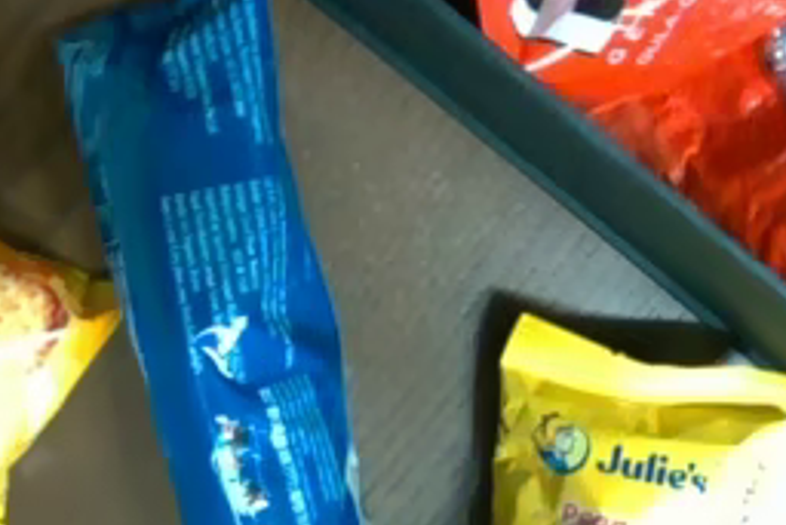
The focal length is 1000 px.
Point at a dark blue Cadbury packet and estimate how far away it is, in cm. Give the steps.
Pixel: (170, 66)
Opposite edges: (146, 371), (335, 330)
Apparent span = √((335 - 146)² + (371 - 330)²) = 193 px
True span ≈ 4.4 cm
Depth = focal length × true span / apparent span = 1000 × 4.4 / 193 = 22.8 cm
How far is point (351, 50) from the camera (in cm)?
23.8
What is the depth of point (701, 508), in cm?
21.8
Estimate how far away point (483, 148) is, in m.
0.238
